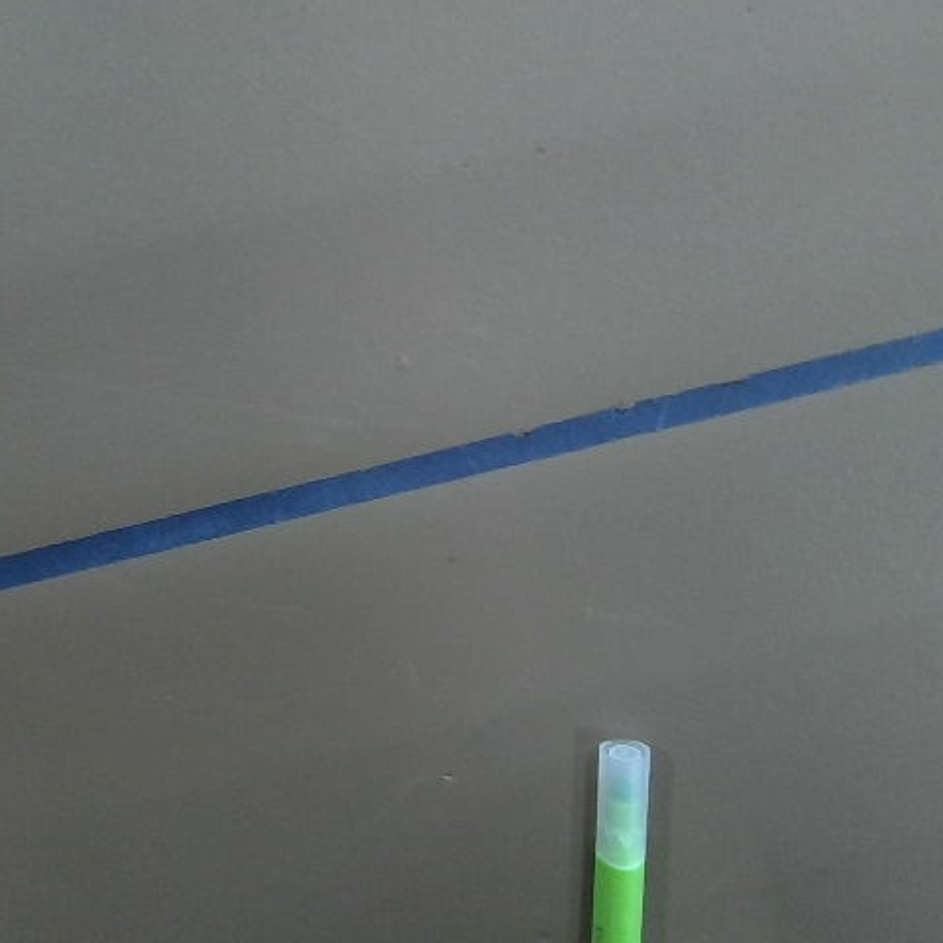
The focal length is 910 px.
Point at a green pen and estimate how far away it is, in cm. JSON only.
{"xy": [623, 757], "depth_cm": 28.2}
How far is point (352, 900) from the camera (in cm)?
29.5
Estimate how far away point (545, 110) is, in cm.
25.6
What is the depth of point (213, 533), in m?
0.27
